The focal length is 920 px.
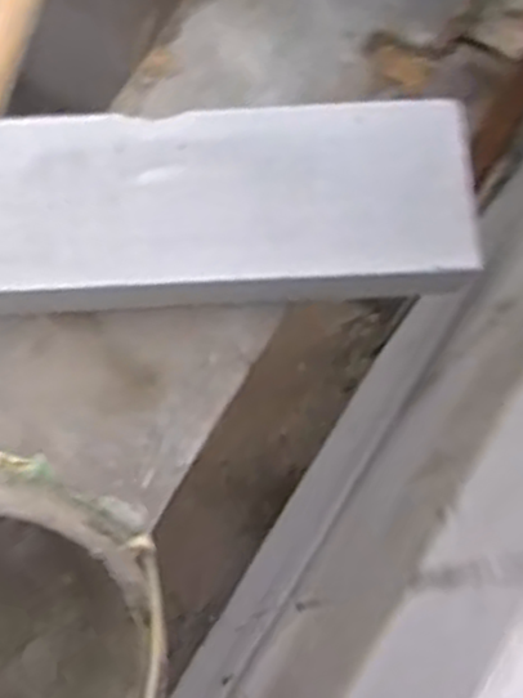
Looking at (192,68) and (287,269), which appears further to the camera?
(192,68)

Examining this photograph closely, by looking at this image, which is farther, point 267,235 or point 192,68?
point 192,68

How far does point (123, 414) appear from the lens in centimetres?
101.9

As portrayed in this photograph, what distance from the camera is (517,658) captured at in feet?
1.033

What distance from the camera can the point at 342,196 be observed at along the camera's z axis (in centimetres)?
104.5

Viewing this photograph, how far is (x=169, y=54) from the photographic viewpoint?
45.85 inches

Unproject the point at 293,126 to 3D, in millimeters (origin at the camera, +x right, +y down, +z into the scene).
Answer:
(32, -248, 1077)

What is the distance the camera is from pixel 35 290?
964 mm

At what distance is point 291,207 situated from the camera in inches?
40.75

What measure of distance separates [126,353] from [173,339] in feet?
0.181

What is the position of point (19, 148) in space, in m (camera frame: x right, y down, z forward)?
(-0.269, -0.221, 1.018)

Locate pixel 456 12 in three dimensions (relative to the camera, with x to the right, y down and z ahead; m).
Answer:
(0.238, -0.417, 1.233)

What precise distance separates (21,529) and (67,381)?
308 millimetres

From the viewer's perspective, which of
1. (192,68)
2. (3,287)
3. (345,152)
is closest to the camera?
(3,287)

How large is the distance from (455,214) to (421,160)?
0.076m

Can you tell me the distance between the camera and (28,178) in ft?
3.313

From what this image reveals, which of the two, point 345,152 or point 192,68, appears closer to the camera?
point 345,152

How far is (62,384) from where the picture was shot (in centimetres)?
101.3

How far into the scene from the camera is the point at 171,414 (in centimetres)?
103.1

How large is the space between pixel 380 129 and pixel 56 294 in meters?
0.410

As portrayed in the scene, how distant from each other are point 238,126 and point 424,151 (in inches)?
8.13

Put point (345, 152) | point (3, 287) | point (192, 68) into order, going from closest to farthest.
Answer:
point (3, 287) < point (345, 152) < point (192, 68)

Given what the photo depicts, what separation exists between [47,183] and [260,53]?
353mm
